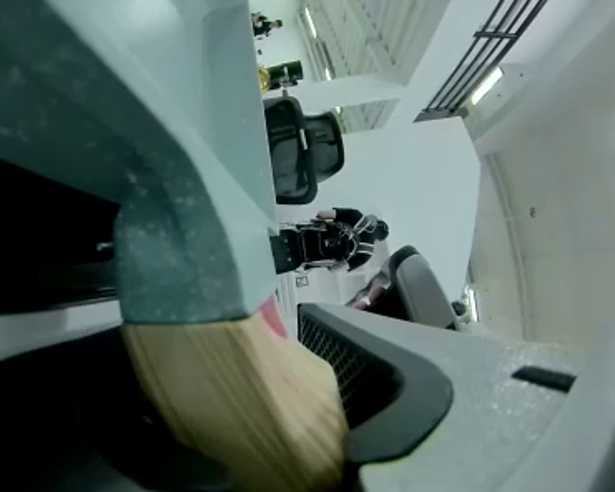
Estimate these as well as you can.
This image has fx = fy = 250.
Question: The spot at (281,113) is how far from the camera? Give it in m. A rough figure will do. Answer in a sentence.
Answer: The spot at (281,113) has a depth from the camera of 1.0 m.

Question: Distance of the spot at (424,180) from the lens? Give it in m. A rough figure will do. Tell me briefly.
Answer: The spot at (424,180) is at a depth of 3.0 m.

Question: The spot at (452,88) — depth? Give it in m. A rough figure will do. Answer in a sentence.
Answer: The image puts the spot at (452,88) at a depth of 2.7 m.

Question: Measure the spot at (452,88) to the spot at (404,42), straight line. Give it in m. A rough figure will do. Answer in a sentence.
Answer: The direct distance between the spot at (452,88) and the spot at (404,42) works out to 1.0 m.

Question: Does the spot at (457,246) fall at a range of less than 2 m from the camera?
Answer: no

Question: Quick check: how far is the spot at (281,113) from the spot at (409,233)? Give it in m. A rough figure will do. Answer in a sentence.
Answer: The spot at (281,113) and the spot at (409,233) are 2.5 m apart.

Question: Next: depth of the spot at (409,233) minus depth of the spot at (404,42). Give it in m. A rough figure will do. Answer in a sentence.
Answer: The spot at (409,233) sits deeper in the scene than the spot at (404,42), by 0.9 m.

